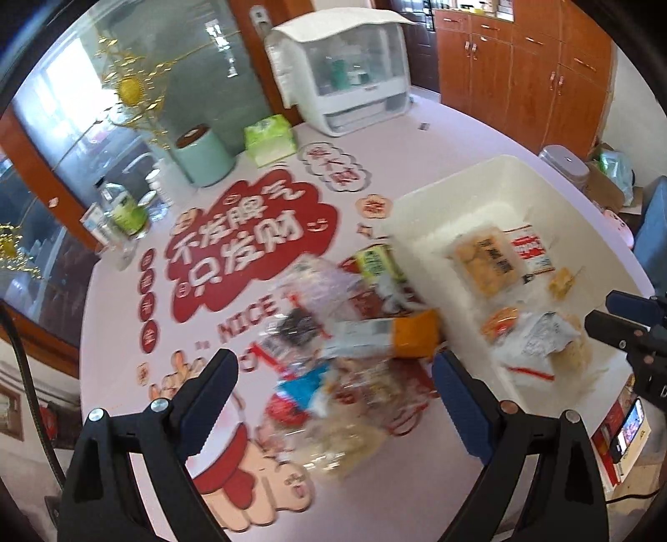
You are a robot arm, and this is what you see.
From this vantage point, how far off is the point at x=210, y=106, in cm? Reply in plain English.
From the look of it, the point at x=210, y=106 is 48.2 cm from the camera.
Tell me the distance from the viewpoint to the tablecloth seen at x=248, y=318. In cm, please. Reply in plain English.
In camera coordinates, the tablecloth seen at x=248, y=318 has a depth of 33.0 cm.
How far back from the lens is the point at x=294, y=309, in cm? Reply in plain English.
From where the picture was taken, the point at x=294, y=309 is about 30.2 cm away.
